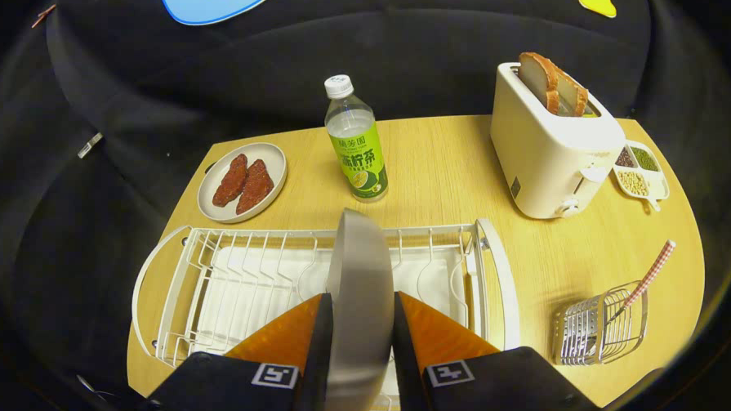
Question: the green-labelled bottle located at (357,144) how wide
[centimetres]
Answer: About 5.7cm across.

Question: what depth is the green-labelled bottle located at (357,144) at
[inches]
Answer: About 12.3in from the camera.

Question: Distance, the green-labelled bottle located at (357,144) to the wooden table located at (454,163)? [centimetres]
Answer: Somewhere around 19.5cm.

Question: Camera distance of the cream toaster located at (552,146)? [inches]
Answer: Estimated at 8.9in.

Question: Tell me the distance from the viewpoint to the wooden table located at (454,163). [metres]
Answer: The wooden table located at (454,163) sits about 0.426m away.

